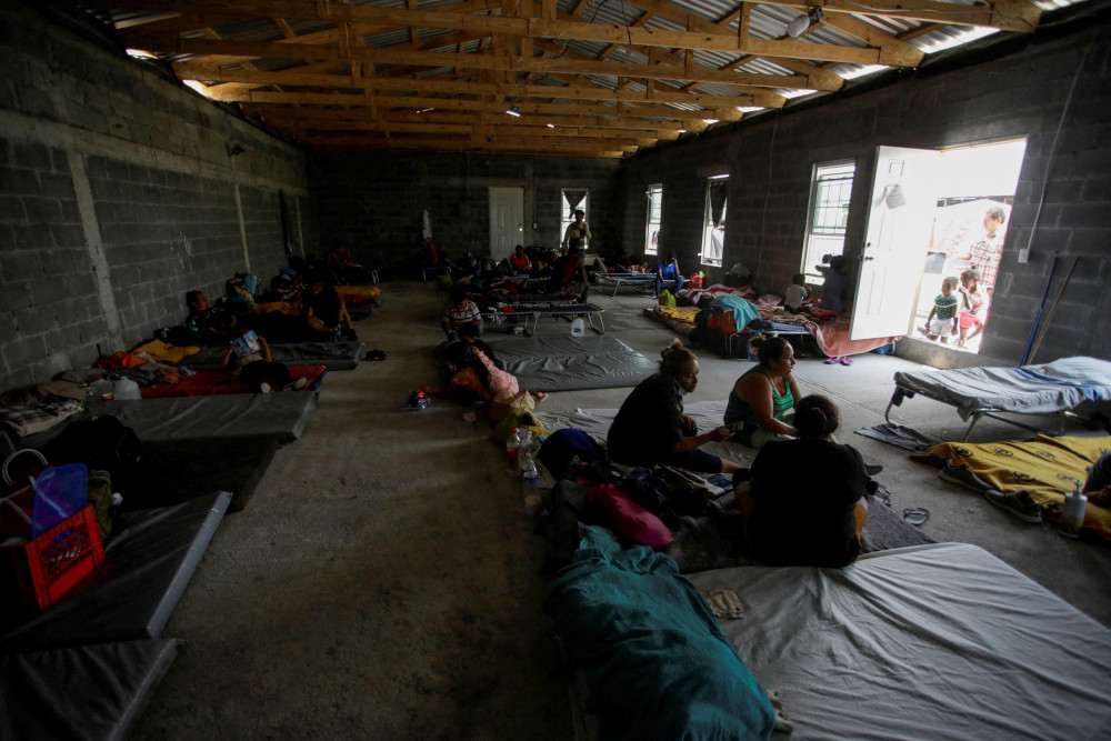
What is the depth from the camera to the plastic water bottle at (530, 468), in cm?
342.6
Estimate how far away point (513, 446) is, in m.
3.734
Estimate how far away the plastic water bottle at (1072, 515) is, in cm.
288.3
